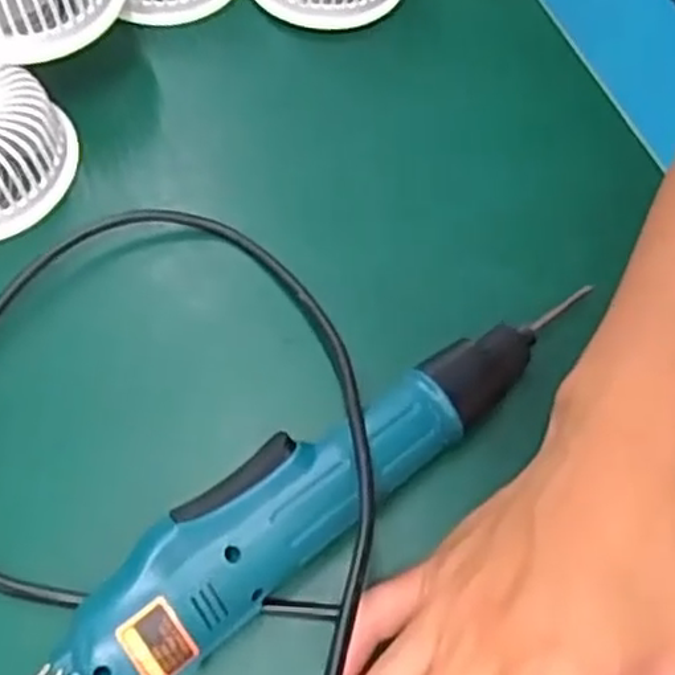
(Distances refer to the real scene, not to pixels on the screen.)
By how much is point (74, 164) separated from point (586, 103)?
26.2 cm

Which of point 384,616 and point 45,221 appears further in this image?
point 45,221

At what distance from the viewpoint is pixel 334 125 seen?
1.390ft

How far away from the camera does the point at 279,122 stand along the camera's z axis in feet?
1.394

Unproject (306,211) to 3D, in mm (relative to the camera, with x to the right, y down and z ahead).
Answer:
(-15, -64, 411)

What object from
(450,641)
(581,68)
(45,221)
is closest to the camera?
(450,641)

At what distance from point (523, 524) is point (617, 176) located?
0.193 metres

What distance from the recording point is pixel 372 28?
0.442m

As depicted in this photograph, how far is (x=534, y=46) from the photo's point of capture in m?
0.458

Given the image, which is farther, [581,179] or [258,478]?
[581,179]

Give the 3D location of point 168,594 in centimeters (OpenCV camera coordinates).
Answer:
(-5.5, 8.3, 28.9)

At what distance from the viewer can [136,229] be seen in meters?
0.379

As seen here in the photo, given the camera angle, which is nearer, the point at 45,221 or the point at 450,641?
the point at 450,641

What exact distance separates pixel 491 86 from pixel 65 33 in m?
0.219

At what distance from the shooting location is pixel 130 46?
1.416ft

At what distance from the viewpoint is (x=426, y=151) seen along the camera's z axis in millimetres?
418

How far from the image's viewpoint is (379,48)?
442 mm

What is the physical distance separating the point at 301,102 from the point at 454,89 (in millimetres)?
84

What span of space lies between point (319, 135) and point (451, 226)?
0.084m

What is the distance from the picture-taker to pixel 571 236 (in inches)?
15.45

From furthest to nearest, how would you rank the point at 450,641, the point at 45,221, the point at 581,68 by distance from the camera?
1. the point at 581,68
2. the point at 45,221
3. the point at 450,641

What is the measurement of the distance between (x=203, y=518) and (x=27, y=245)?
167mm

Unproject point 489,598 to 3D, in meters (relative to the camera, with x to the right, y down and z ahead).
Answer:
(0.050, 0.083, 0.281)
